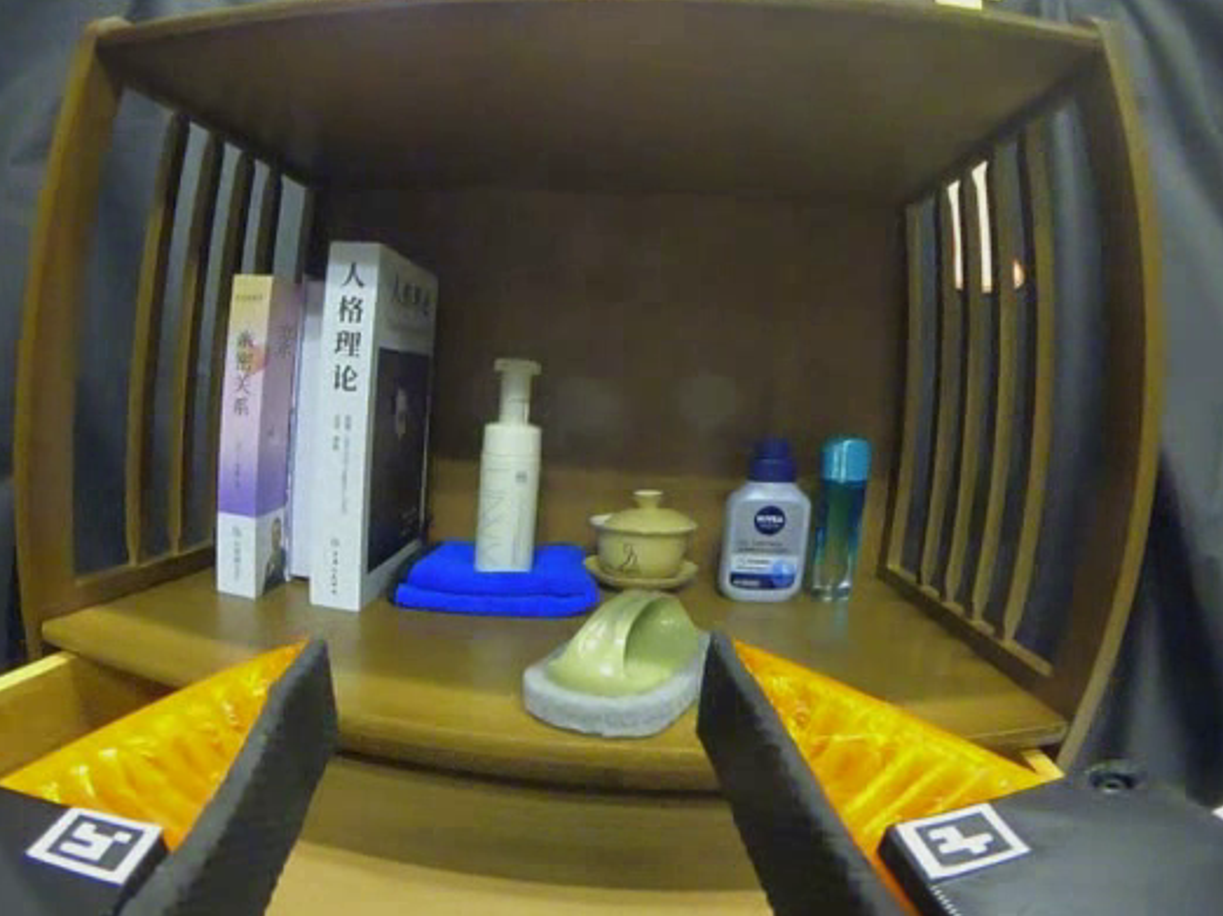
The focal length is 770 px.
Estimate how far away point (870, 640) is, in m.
0.43
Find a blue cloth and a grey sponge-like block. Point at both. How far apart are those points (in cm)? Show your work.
Blue cloth: at (443, 586), depth ≈ 48.2 cm
Grey sponge-like block: at (610, 715), depth ≈ 29.7 cm
Gap in the image plane ≈ 9.1 cm
Depth gap = 48.2 − 29.7 = 18.5 cm
Distance = √(gap in the image plane² + depth gap²) = √(9.1² + 18.5²) = 20.6 cm
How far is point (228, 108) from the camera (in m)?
0.47
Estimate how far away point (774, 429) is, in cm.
61.8
